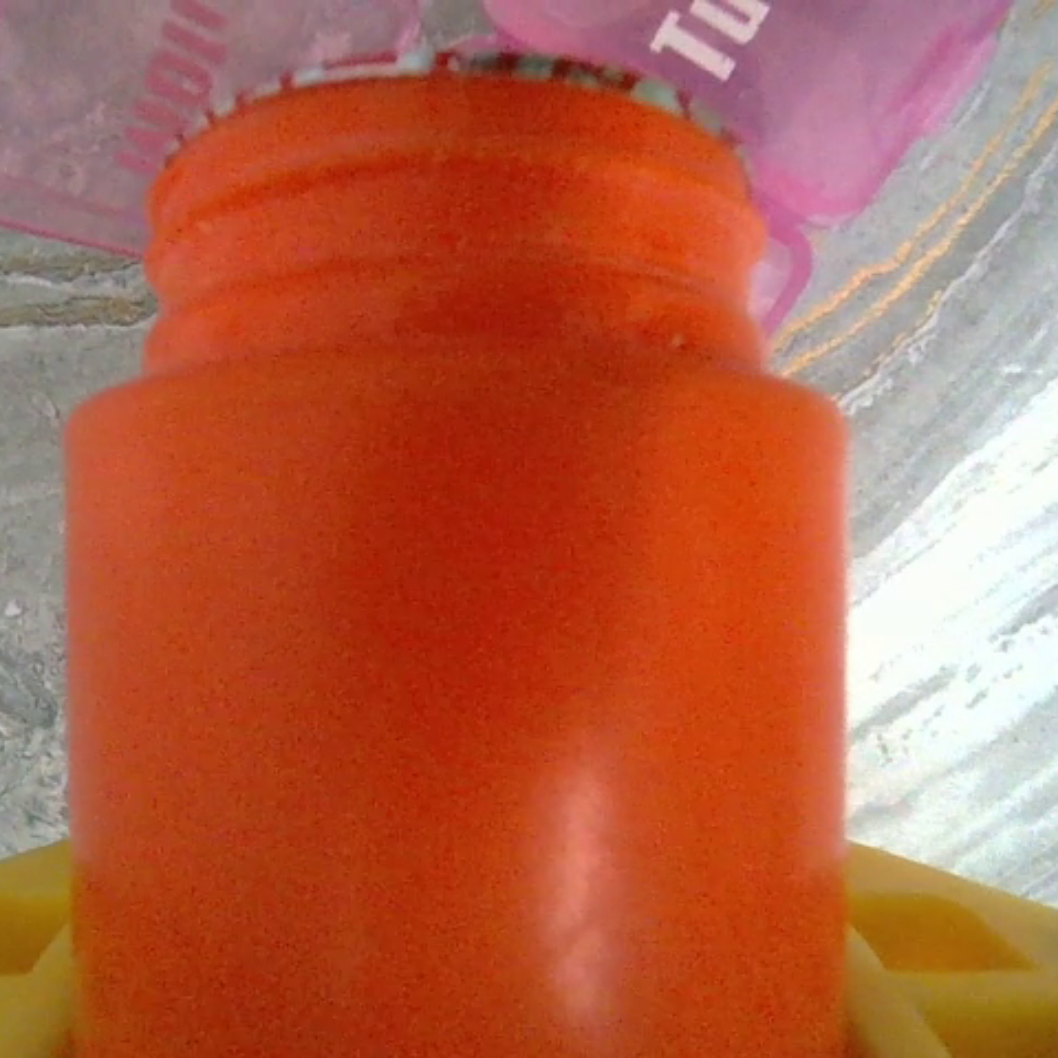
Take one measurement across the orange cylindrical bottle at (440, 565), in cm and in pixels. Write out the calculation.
Physical size ≈ 5.5 cm
Edge pixels: (69, 565), (843, 565)
Apparent size = 843 − 69 = 774 px
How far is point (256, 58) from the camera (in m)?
0.10
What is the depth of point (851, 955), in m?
0.06
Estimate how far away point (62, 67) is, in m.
0.10
